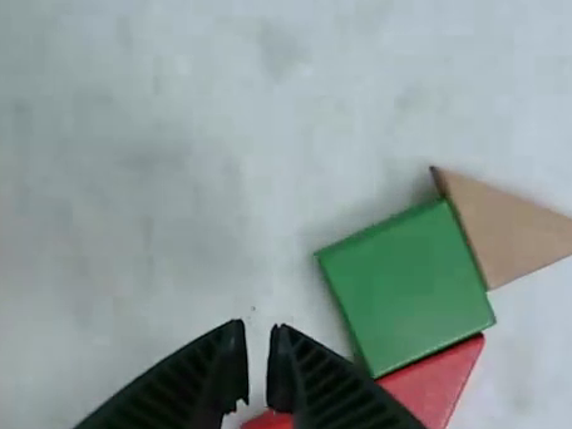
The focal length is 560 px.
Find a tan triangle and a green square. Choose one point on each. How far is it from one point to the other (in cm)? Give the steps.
Tan triangle: at (513, 230), depth ~ 14.4 cm
Green square: at (405, 282), depth ~ 14.3 cm
Gap in the image plane ~ 3.0 cm
Depth gap = 14.4 - 14.3 = 0.1 cm
Straight-line distance = sqrt(gap in the image plane**2 + depth gap**2) = sqrt(3.0**2 + 0.1**2) = 3.0 cm
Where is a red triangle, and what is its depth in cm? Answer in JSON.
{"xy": [434, 386], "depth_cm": 14.3}
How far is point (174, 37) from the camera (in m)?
0.141
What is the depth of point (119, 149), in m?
0.144
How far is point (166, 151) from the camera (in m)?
0.144
